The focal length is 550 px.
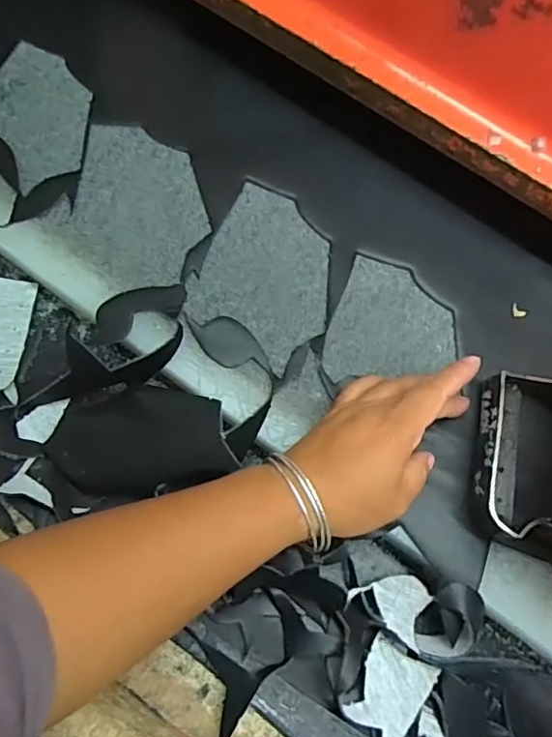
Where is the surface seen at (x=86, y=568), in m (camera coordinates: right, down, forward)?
(-0.094, 0.099, 0.261)

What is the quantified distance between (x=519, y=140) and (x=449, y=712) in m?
0.387

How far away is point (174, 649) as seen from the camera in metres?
0.359

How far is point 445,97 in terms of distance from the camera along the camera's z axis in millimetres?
396

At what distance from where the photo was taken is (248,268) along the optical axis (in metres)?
0.427

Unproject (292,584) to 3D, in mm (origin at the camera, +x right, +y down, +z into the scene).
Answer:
(10, 153, 380)

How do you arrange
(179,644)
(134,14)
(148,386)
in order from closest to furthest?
(179,644) → (148,386) → (134,14)

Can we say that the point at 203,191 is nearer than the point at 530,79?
No

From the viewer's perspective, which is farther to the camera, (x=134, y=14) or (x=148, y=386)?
(x=134, y=14)

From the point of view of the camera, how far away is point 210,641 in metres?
0.357

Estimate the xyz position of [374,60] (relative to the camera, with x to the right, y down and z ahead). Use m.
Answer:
(0.067, -0.214, 0.401)

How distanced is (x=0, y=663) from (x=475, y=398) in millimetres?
333

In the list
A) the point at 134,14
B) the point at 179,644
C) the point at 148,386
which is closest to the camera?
the point at 179,644

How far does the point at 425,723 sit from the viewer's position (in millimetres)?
364

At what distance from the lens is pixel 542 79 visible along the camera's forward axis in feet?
1.166

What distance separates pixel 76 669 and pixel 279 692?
16.0cm

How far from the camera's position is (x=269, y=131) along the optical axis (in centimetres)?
45.8

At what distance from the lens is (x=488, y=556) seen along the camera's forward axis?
37.6 centimetres

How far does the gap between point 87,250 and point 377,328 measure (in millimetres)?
230

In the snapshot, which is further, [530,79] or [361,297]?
[361,297]

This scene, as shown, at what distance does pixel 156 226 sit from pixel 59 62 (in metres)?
0.176

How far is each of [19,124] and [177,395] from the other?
25.9cm

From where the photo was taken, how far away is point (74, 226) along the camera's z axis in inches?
16.77
